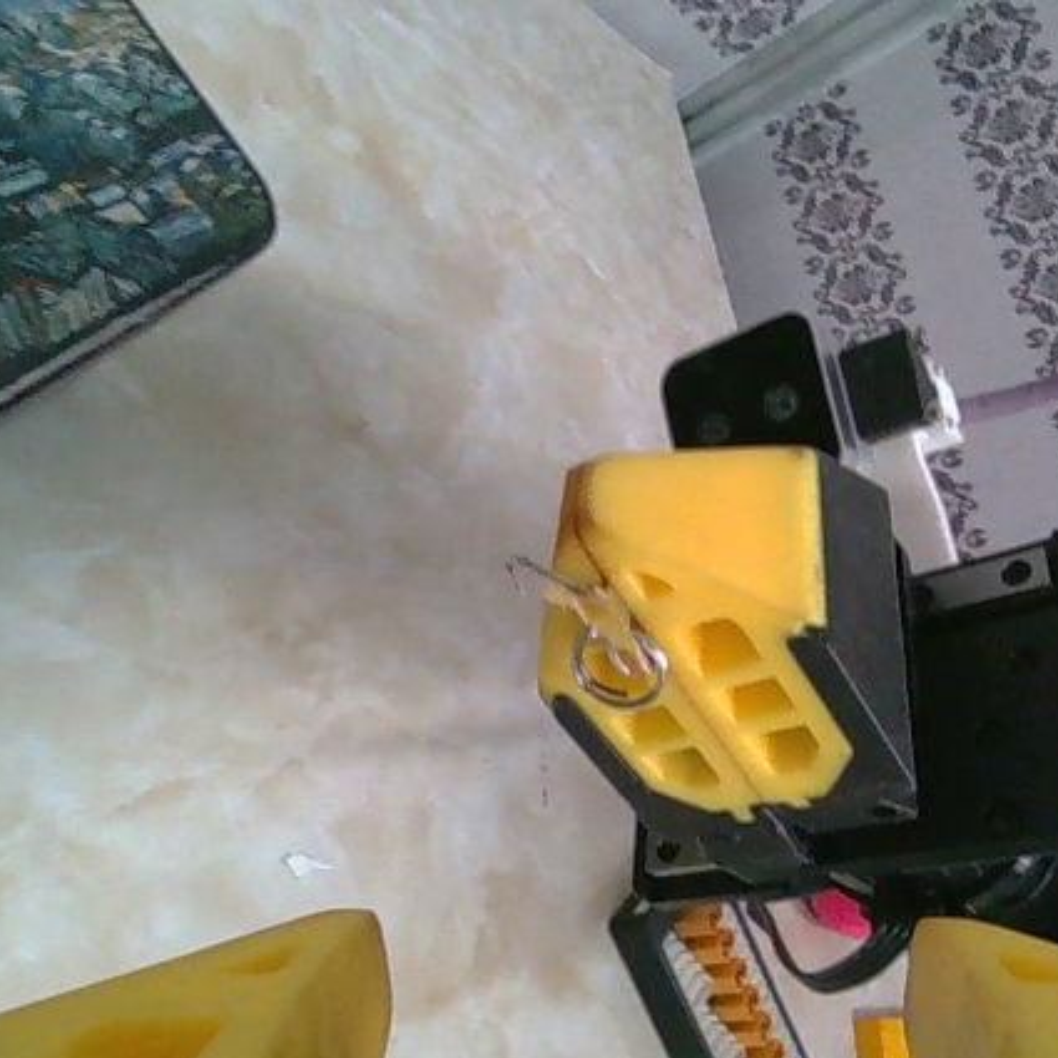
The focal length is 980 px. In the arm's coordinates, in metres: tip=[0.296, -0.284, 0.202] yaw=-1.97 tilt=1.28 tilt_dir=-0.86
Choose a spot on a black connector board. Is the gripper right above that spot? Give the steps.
Black connector board: pixel (693, 959)
Going straight down, the gripper lands: left of the image
Error right in the image ≈ 0.271 m
Error up in the image ≈ 0.074 m
Image right, in the arm's axes = (cos(yaw), sin(yaw)) = (cos(-1.97), sin(-1.97)) = (-0.389, -0.921)
Image up, in the arm's axes = (-sin(yaw), cos(yaw)) = (0.921, -0.389)
Move = error right * image right + error up * image up = 0.271 * (-0.389, -0.921) + 0.074 * (0.921, -0.389) = (-0.037, -0.278) m
Target = tip + move = (0.296, -0.284) + (-0.037, -0.278) = (0.259, -0.562) m
Distance to move = sqrt((-0.037)^2 + (-0.278)^2) = 0.280 m
Lined up (within 0.02 m)? 0.280 >= 0.02, so no
